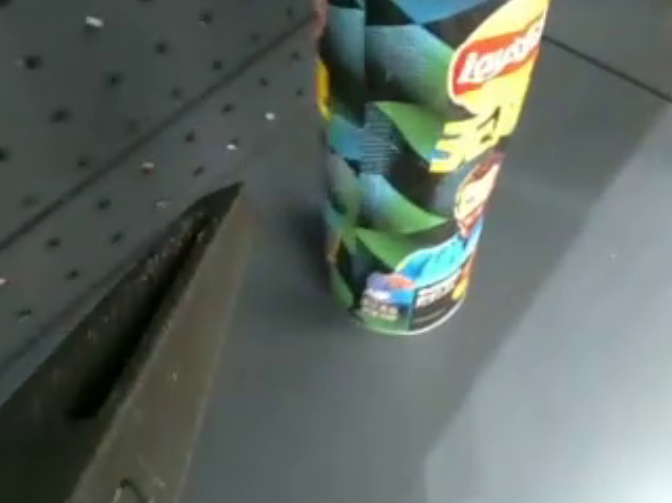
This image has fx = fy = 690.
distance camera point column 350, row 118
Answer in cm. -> Estimated at 22.8 cm.
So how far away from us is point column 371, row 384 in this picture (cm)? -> Around 28.7 cm.
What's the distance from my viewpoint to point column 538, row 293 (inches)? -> I'd estimate 12.3 in.
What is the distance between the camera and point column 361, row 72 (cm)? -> I'd say 20.9 cm.
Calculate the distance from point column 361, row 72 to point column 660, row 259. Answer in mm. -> They're about 205 mm apart.
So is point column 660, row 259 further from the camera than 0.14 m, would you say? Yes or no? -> yes
